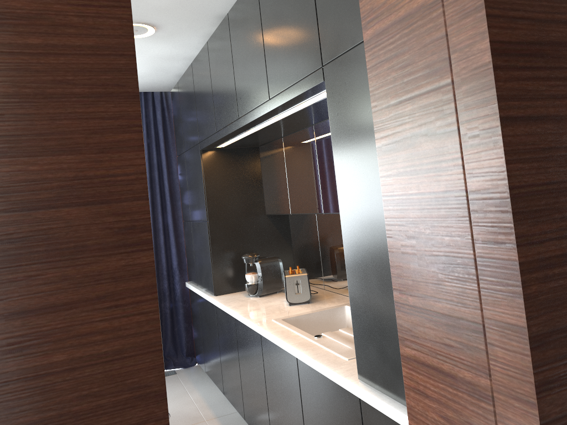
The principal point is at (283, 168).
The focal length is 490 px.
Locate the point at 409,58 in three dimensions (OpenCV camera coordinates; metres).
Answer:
(0.30, -0.26, 1.16)

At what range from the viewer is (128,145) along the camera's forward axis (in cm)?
66

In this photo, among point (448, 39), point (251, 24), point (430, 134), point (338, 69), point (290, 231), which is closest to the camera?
point (448, 39)

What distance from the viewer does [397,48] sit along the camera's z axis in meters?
1.20

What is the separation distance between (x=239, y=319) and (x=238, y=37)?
1.67 meters

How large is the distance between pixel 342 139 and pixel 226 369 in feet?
7.89

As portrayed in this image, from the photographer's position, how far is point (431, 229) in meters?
1.13

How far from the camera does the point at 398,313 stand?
1.27 m

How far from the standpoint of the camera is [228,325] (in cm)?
335

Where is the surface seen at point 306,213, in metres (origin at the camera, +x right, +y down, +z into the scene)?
(0.15, 0.29, 3.19)

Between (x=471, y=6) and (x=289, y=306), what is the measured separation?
7.97 feet

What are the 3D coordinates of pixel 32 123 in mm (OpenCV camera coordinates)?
(-317, -57, 619)

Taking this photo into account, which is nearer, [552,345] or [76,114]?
[76,114]

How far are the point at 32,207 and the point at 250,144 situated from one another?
123 inches

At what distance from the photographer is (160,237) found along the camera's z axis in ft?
14.8

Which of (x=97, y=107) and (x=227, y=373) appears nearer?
(x=97, y=107)

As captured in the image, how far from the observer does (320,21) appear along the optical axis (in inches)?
71.9

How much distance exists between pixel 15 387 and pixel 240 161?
3.27 meters

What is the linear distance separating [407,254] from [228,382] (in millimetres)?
2682

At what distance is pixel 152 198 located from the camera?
14.8ft

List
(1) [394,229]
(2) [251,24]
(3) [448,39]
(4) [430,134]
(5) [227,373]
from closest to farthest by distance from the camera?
(3) [448,39]
(4) [430,134]
(1) [394,229]
(2) [251,24]
(5) [227,373]

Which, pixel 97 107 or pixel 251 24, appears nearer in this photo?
pixel 97 107

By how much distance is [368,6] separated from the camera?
1.29 meters
